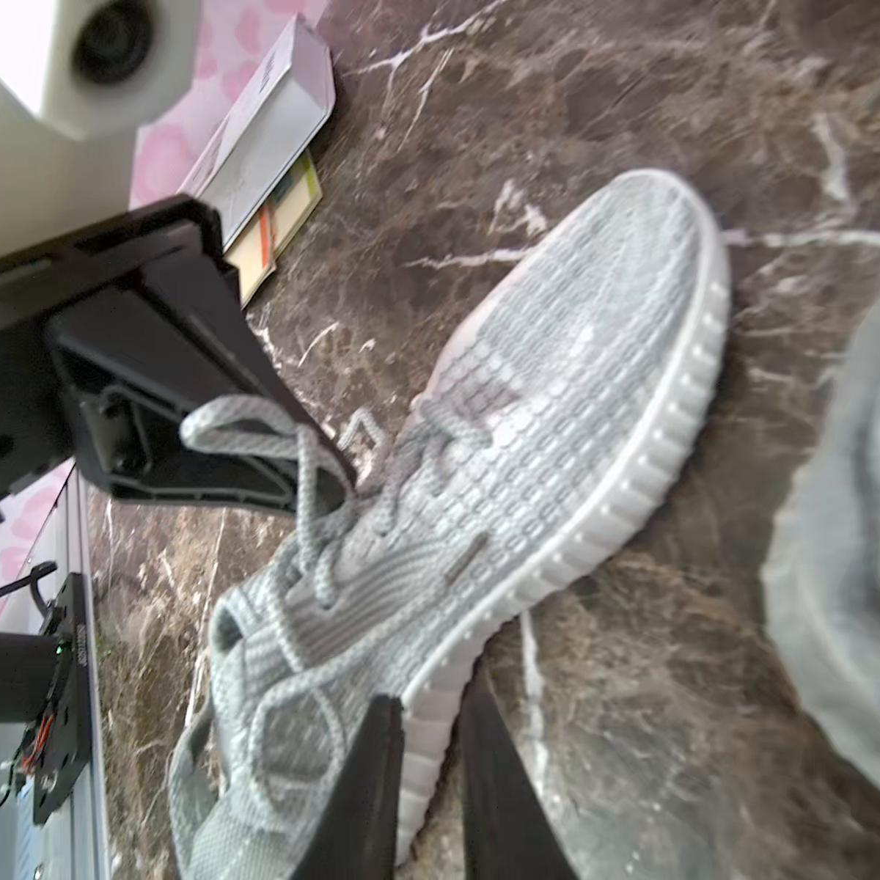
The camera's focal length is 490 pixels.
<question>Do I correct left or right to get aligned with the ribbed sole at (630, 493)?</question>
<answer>Right.</answer>
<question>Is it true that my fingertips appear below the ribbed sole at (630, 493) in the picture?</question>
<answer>Yes.</answer>
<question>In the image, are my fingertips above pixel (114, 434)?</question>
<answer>No.</answer>
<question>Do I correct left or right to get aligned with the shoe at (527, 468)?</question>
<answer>Right.</answer>
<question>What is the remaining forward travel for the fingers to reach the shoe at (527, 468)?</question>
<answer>0.061 m.</answer>
